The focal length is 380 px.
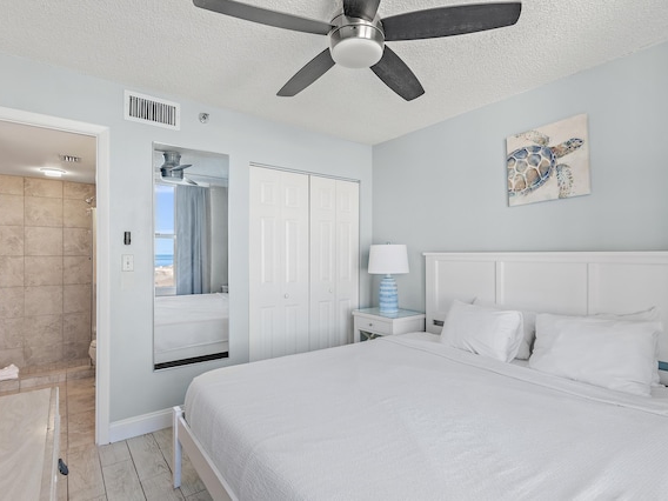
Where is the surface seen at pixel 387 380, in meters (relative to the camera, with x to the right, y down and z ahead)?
(0.28, 0.67, 1.93)

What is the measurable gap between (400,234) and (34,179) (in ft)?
13.9

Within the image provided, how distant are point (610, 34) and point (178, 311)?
3331mm

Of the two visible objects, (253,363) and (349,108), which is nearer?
(253,363)

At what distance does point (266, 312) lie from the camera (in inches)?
134

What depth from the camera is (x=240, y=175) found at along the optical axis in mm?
3259

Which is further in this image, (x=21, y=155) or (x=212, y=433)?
(x=21, y=155)

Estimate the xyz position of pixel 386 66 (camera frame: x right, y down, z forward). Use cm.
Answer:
(26, -92, 188)

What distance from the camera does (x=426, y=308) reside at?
11.2 feet

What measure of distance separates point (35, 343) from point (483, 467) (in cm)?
512

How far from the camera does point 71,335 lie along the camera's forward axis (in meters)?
4.69

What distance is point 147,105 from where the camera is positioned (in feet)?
9.25

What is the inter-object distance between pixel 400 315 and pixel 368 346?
86 centimetres

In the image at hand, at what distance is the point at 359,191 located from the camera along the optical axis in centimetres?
408

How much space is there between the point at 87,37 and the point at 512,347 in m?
3.04

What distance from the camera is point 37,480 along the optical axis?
0.93 meters

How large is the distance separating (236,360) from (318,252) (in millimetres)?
1239

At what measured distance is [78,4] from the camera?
1874 millimetres

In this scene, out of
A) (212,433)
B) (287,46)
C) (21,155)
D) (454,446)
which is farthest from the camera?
(21,155)

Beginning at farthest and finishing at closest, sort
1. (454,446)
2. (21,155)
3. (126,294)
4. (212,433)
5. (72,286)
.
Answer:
(72,286) > (21,155) > (126,294) > (212,433) > (454,446)

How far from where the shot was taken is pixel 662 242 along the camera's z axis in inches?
81.3

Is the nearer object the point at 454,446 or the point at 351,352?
the point at 454,446

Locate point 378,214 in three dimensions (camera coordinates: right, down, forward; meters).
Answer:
(0.48, -0.39, 4.08)
